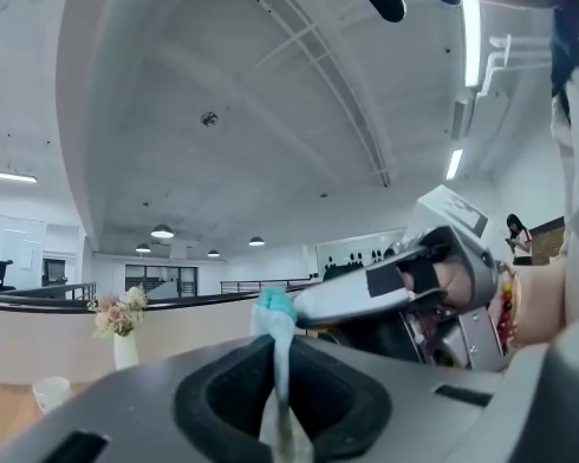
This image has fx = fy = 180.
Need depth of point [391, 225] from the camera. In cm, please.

It's 445.6 centimetres away.

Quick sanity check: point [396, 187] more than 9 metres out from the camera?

nope

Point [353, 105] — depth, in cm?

Roughly 236.4 centimetres.

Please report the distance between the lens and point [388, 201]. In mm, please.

Roughly 4505 millimetres from the viewpoint.

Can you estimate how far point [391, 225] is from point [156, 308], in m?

Roughly 5.110 metres in a straight line.

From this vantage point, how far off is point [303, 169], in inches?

It's 154.0 inches away.

